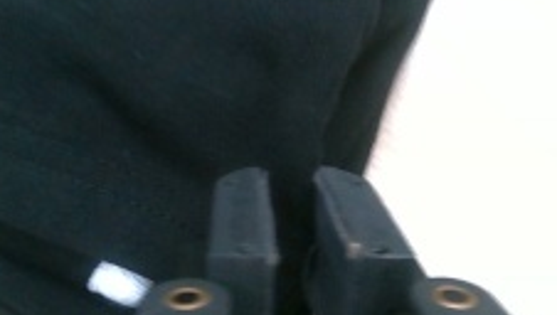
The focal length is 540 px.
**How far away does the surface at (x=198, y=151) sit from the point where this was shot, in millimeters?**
137 mm

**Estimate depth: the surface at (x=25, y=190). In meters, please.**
0.13 m

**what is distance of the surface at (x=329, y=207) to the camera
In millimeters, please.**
87 mm

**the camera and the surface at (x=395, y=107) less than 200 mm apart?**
yes

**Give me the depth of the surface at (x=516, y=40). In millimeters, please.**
162 mm

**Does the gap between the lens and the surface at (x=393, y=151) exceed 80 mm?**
yes

